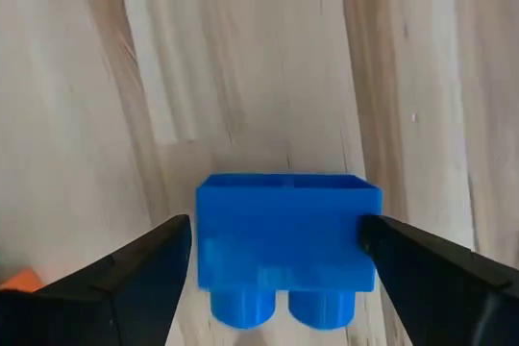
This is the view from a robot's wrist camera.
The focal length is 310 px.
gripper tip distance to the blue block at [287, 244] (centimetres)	0.6
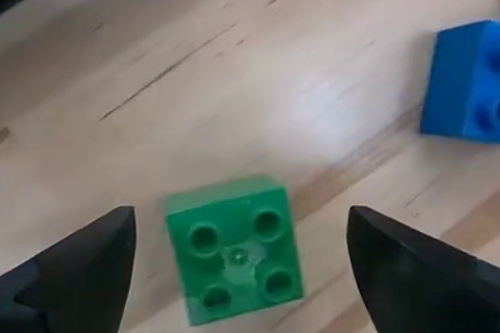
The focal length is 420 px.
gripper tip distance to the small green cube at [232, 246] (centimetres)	0.8
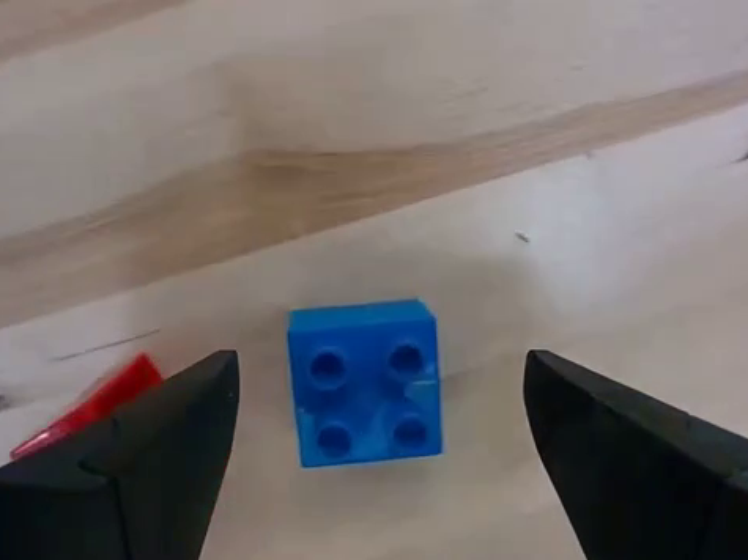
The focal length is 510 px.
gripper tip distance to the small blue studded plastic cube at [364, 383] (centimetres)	0.6
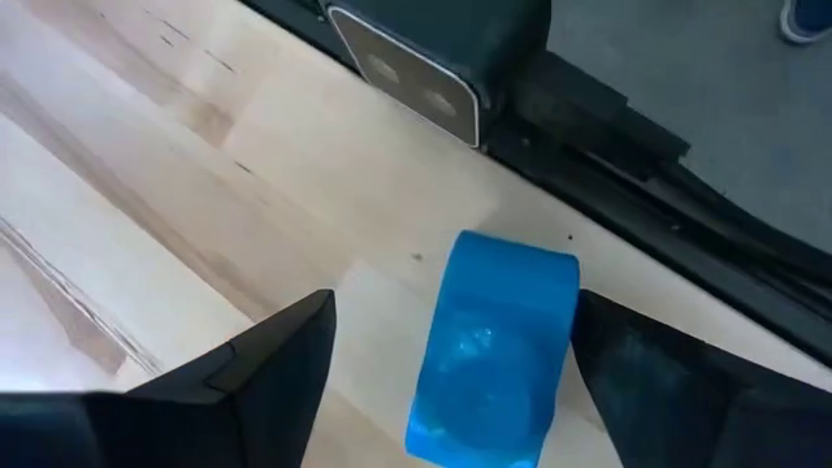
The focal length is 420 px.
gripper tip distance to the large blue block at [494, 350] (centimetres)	2.1
